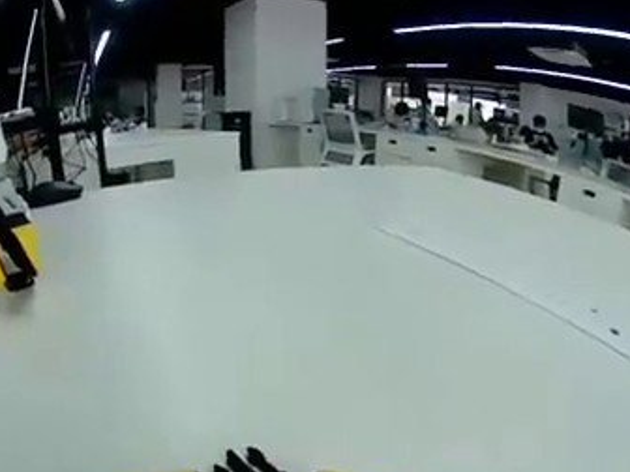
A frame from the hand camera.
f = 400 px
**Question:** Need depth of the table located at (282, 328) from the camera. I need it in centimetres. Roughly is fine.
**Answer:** 21 cm

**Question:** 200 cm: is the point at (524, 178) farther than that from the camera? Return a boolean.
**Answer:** True

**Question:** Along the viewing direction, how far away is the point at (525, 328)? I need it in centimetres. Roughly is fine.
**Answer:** 23 cm

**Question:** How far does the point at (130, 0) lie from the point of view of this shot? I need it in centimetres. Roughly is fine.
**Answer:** 424 cm

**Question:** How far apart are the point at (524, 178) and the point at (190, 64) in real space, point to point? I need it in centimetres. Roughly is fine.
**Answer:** 466 cm

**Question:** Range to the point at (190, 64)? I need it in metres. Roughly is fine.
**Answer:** 5.26 m

